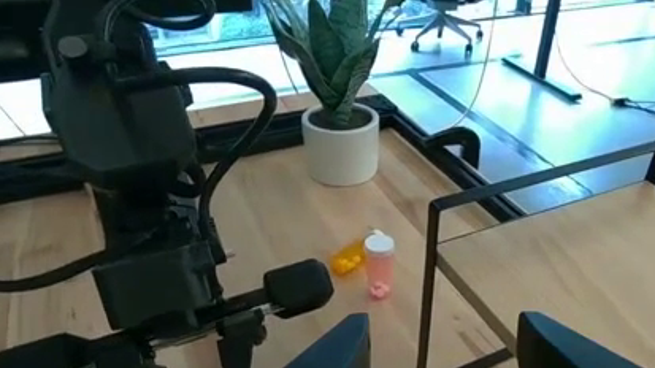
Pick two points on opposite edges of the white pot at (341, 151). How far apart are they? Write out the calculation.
True span ≈ 9.1 cm
Opposite edges: (305, 145), (378, 145)
Span in pixels = 378 - 305 = 73 px
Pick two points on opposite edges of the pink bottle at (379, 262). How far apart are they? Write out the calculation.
True span ≈ 6.8 cm
Opposite edges: (379, 230), (379, 299)
Span in pixels = 299 - 230 = 69 px
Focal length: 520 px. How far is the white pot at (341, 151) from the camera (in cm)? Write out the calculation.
Distance from the camera = focal length × true span / span in pixels = 520 × 9.1 / 73 = 64.8 cm
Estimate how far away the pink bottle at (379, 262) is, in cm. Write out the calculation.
Distance from the camera = focal length × true span / span in pixels = 520 × 6.8 / 69 = 51.2 cm
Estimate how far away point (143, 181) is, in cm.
25.3
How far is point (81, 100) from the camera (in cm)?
24.0
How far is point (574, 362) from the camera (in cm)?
8.0
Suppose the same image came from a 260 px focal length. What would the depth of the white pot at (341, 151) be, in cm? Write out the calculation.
Distance from the camera = focal length × true span / span in pixels = 260 × 9.1 / 73 = 32.4 cm
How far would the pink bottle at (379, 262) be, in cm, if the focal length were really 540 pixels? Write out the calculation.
Distance from the camera = focal length × true span / span in pixels = 540 × 6.8 / 69 = 53.2 cm
